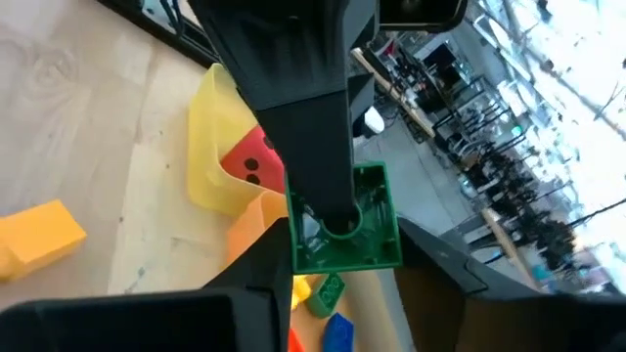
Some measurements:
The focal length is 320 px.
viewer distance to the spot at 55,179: 25 cm.
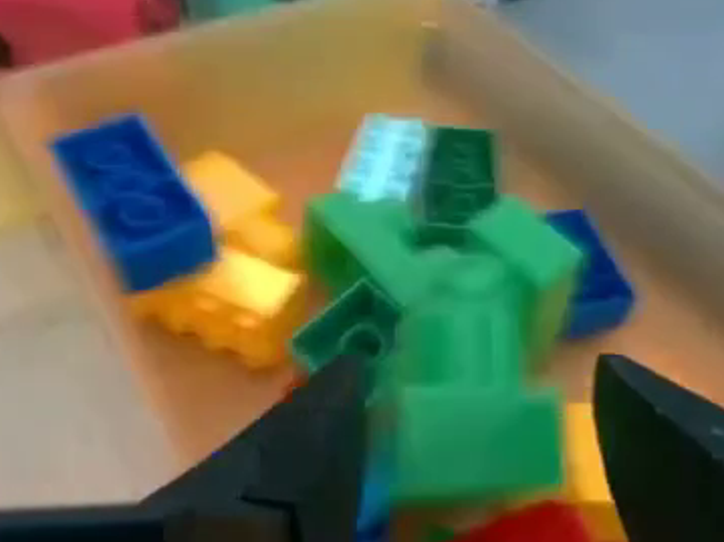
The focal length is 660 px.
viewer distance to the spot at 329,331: 19 cm.
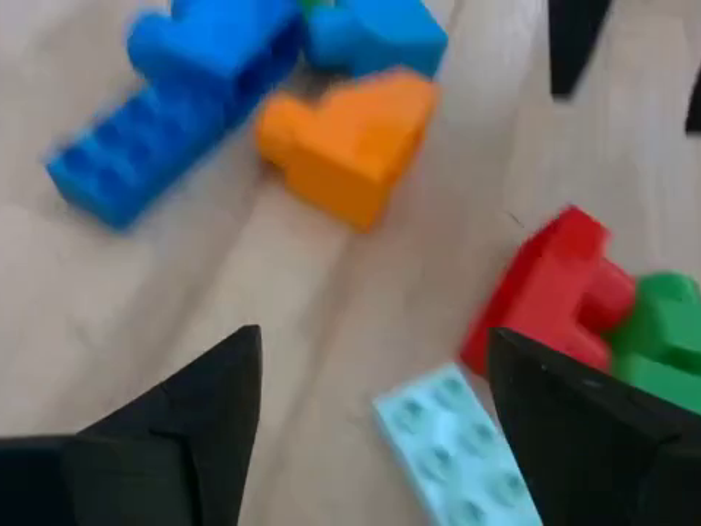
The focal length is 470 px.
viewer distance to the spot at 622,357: 15 cm.
